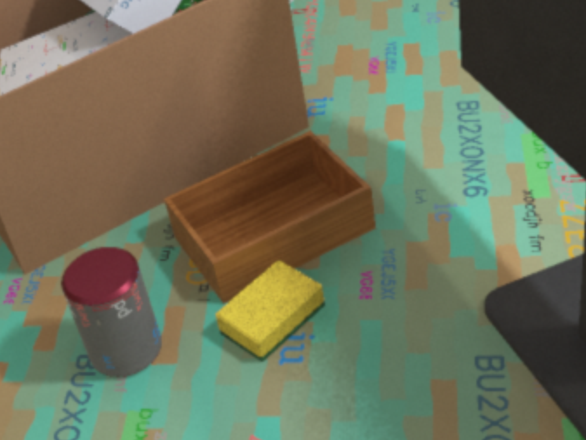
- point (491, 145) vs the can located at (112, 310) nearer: the can located at (112, 310)
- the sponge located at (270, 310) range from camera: 98 cm
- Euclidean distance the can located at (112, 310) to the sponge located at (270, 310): 16 cm
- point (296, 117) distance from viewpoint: 121 cm
